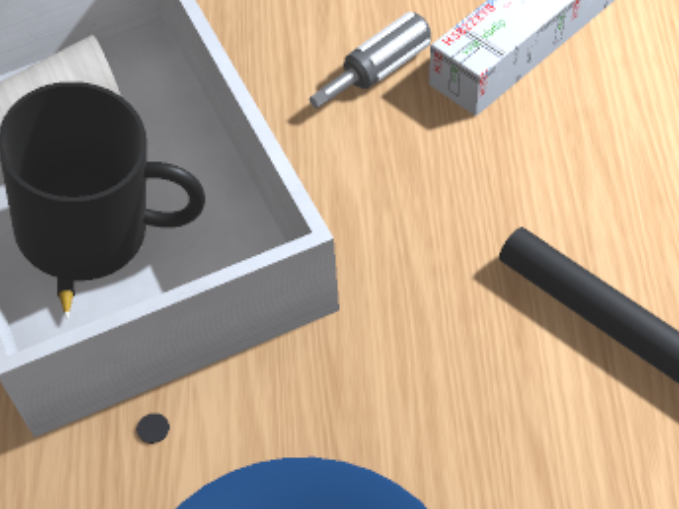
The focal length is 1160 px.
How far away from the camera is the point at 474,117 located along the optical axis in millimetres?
804

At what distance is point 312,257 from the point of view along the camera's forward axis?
0.662 metres

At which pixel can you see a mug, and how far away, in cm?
[81,160], 75.5 cm

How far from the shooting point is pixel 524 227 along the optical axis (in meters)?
0.724

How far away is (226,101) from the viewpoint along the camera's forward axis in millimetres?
758

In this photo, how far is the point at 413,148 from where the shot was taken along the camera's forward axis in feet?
2.592

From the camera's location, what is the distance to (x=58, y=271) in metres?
0.717

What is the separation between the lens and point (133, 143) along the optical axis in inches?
27.94

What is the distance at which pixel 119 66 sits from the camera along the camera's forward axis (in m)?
0.844

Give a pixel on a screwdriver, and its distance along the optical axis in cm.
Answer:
[377,56], 80.4 cm
